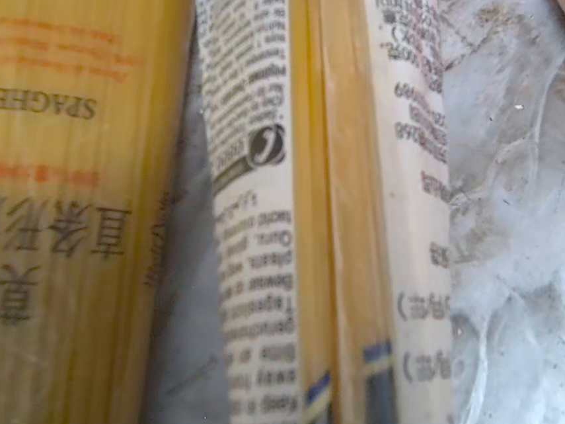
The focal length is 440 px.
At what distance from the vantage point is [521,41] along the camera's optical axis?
5.68 inches

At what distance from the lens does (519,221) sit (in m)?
0.138

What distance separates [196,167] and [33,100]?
0.162 ft

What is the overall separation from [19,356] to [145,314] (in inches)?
1.22

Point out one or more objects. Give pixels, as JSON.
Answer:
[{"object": "white-labelled pack", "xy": [328, 111]}]

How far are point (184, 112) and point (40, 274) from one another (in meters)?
0.064

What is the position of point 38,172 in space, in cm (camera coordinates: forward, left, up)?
(13.9, 6.7, 1.1)

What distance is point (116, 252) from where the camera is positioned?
0.459 feet

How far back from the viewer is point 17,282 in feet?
0.444

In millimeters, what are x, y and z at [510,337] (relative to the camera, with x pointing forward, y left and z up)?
(134, -73, -38)

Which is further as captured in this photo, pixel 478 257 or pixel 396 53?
pixel 478 257

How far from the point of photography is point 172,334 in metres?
0.155

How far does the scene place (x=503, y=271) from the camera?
137 mm

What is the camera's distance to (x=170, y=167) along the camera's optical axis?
15.4 cm

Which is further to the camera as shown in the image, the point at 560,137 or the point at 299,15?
the point at 560,137

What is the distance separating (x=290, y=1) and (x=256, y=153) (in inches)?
1.18

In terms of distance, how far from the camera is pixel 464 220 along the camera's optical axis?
14.1 centimetres
